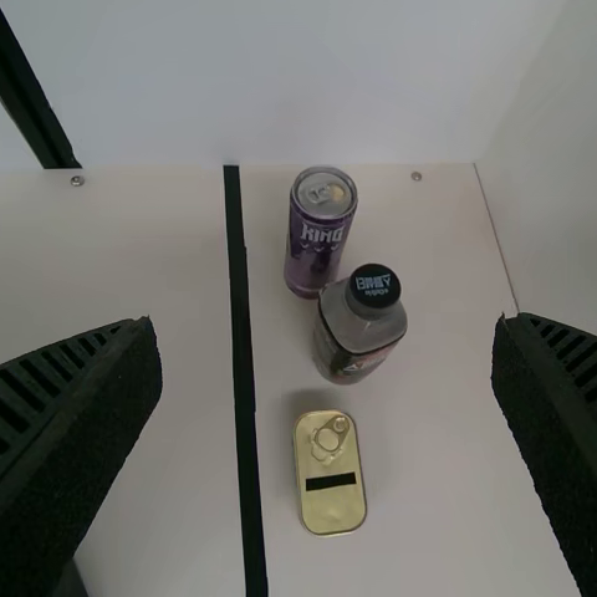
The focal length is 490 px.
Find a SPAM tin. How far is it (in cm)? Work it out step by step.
Location: (331, 495)
Edges: (320, 411), (337, 534)
Apparent size = √((337 - 320)² + (534 - 411)²) = 124 px
Physical size ≈ 10.0 cm
Depth = focal length × physical size / apparent size = 490 × 10.0 / 124 = 39.5 cm
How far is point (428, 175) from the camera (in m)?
0.631
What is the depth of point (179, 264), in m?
0.519
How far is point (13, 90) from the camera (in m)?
0.447
